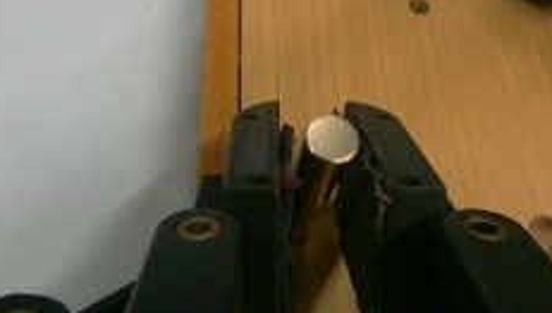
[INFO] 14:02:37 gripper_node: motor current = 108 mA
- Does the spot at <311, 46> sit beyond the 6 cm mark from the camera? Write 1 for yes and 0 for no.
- 1
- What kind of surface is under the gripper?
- A light brown wood-grain surface
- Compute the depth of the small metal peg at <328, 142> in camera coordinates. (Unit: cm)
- 8.4 cm.
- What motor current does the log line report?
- The log line reports a motor current of 108 mA.
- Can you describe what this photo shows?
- A black two-fingered gripper reaches in from the bottom of the photo, with a shiny metal rod between its fingers. Below is a light brown wood-grain surface, and to the left of its edge is a plain pale grey area.
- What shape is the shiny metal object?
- A cylinder with a flat, round end
